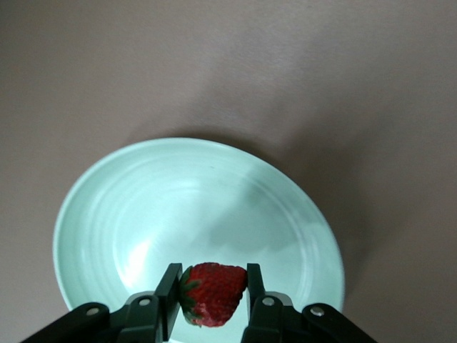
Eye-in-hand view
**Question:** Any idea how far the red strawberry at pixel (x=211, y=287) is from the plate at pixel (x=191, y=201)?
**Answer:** 7.0 cm

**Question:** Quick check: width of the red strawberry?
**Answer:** 3.1 cm

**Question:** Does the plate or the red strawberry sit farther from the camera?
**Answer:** The plate

